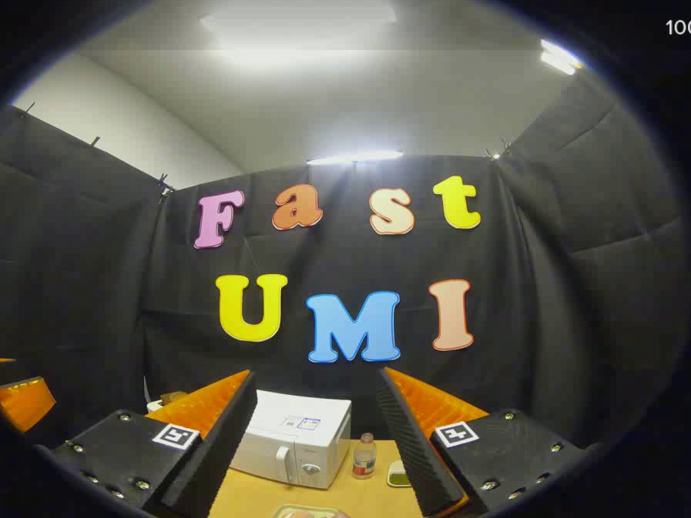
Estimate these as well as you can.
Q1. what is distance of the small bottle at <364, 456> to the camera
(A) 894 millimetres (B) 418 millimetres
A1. B

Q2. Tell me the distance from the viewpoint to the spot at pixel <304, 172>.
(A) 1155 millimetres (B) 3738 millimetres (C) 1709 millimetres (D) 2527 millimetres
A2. A

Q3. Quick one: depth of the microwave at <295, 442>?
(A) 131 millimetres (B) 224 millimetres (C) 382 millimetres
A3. C

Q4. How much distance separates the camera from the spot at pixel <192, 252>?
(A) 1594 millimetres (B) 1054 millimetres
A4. B

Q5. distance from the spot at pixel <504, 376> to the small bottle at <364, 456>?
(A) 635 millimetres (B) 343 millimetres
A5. A

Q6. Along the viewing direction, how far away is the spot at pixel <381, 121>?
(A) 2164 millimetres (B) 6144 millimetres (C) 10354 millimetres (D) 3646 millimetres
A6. A

